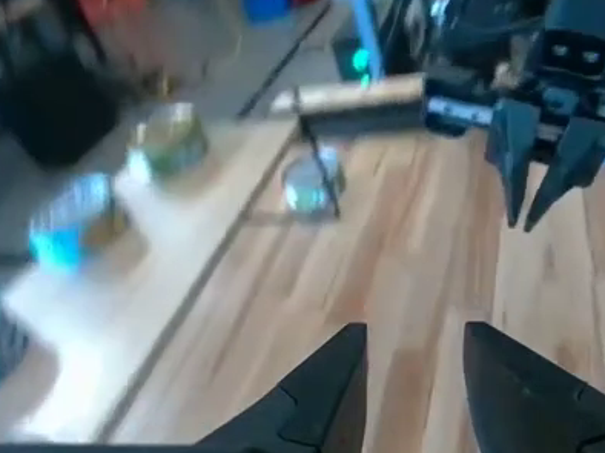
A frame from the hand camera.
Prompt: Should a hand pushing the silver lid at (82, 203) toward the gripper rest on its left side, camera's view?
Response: yes

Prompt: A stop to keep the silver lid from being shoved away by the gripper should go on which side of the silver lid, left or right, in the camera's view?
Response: left

